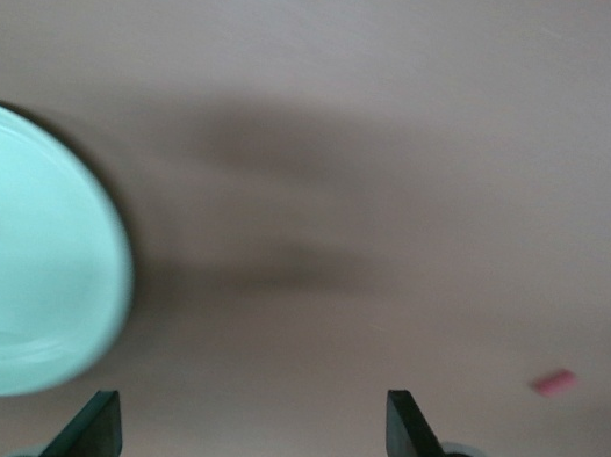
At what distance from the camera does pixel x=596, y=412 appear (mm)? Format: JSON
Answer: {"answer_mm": 371}
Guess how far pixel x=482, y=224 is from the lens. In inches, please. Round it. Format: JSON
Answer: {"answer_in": 12}
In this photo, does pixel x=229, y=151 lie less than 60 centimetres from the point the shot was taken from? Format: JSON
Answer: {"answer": true}
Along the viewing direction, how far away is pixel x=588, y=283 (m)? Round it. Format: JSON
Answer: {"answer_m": 0.33}
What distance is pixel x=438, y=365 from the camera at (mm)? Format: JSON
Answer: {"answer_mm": 343}
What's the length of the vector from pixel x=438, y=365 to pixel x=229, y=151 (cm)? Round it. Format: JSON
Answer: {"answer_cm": 22}
